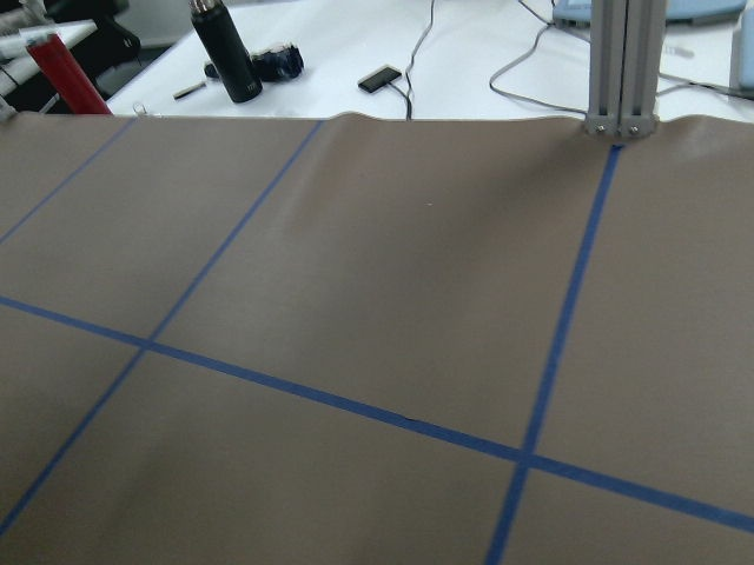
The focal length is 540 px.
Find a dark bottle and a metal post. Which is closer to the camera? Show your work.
Dark bottle: at (225, 53), depth ≈ 104.3 cm
Metal post: at (624, 60), depth ≈ 51.5 cm
Compare the depths: 51.5 < 104.3
Closer: metal post
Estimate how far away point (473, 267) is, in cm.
51.9
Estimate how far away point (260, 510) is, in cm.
41.9
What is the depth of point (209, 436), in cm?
47.7
